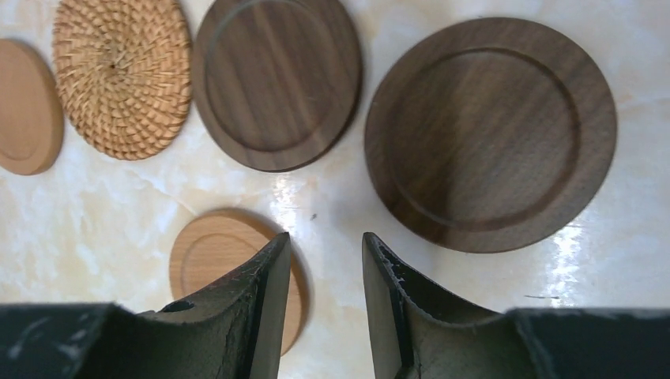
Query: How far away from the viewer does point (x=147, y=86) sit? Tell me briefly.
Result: 18.5 centimeters from the camera.
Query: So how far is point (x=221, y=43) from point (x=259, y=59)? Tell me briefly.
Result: Somewhere around 2.3 centimeters.
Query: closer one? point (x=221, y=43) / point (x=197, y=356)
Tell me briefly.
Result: Looks like point (x=197, y=356).
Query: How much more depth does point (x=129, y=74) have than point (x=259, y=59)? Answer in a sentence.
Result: Depth difference is 3.0 centimeters.
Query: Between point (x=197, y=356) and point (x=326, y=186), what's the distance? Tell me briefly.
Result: Straight line: 11.9 centimeters.
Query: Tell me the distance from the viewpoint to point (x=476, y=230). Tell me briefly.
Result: 13.9 centimeters or so.
